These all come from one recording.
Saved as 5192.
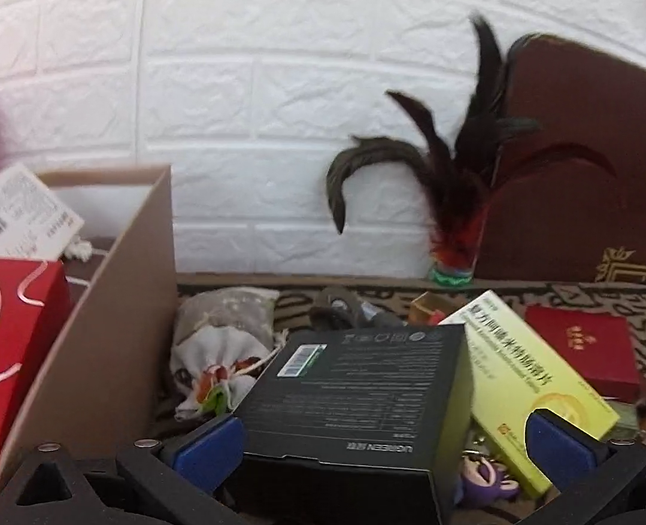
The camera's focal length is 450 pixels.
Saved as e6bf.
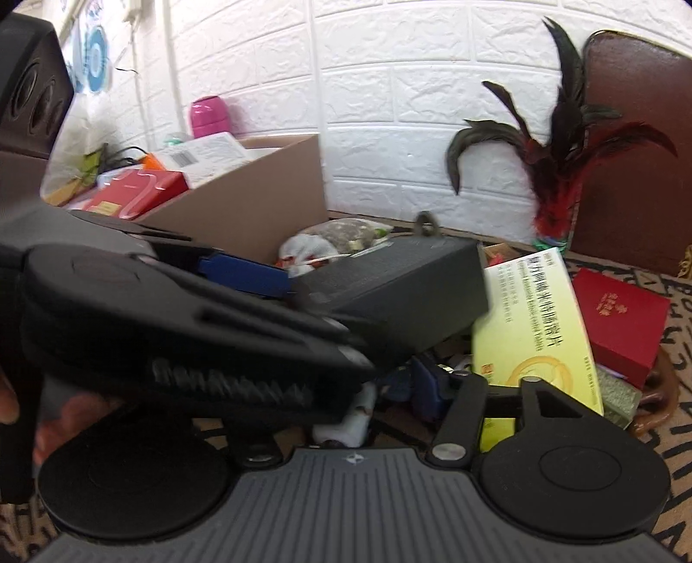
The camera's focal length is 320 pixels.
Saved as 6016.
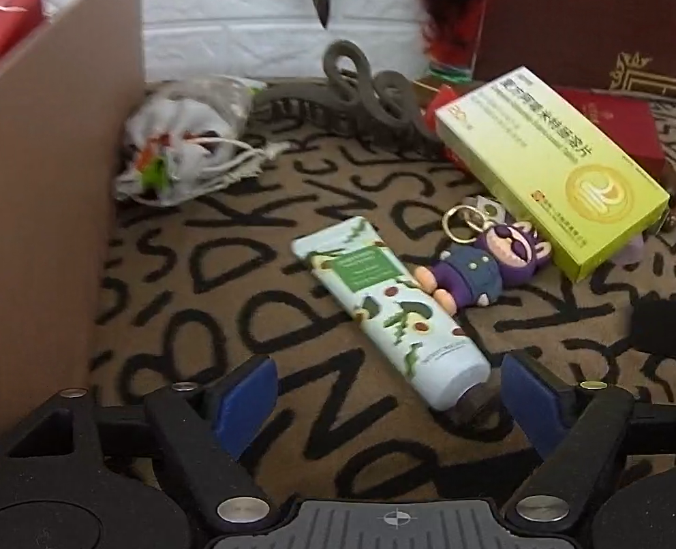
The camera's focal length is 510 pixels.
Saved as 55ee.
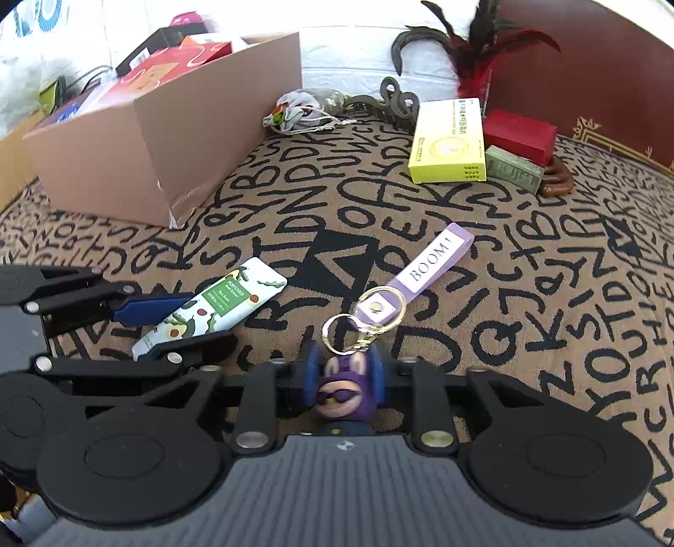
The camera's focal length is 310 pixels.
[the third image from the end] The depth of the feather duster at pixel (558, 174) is 262 millimeters.
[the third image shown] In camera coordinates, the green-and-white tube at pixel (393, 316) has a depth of 188 millimeters.
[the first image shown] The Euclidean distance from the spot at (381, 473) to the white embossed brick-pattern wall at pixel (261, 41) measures 332 millimeters.
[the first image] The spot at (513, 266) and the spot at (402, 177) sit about 150 millimeters from each other.
